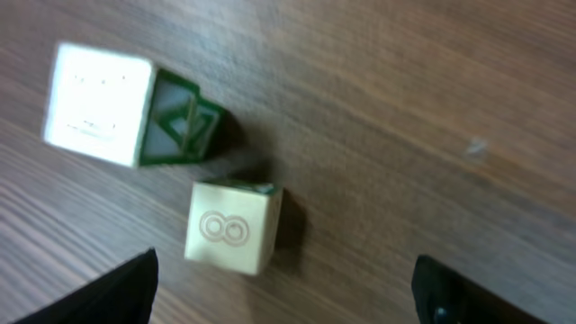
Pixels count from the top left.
Seen from the camera, of the surface at (x=129, y=40) and the loose pale cube at (x=232, y=224) the further one is the surface at (x=129, y=40).
Seen from the camera, of the surface at (x=195, y=17) and the surface at (x=184, y=120) the further one is the surface at (x=195, y=17).
From the lens, the surface at (x=503, y=211) is about 12.1 cm away.
The surface at (x=482, y=62) appears at a camera distance of 12.0 cm.
Seen from the camera, the surface at (x=246, y=83) lies at a depth of 13.7 cm.
